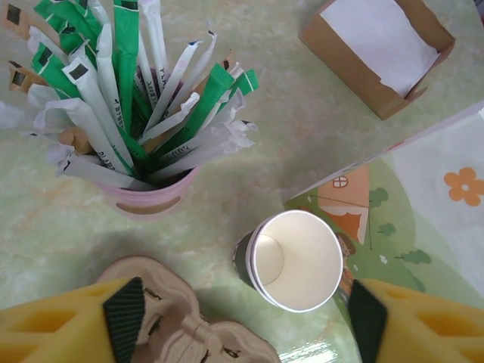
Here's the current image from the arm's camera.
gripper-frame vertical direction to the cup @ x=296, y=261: Down
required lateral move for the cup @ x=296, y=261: Right
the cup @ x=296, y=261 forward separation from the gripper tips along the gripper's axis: 18.9 centimetres
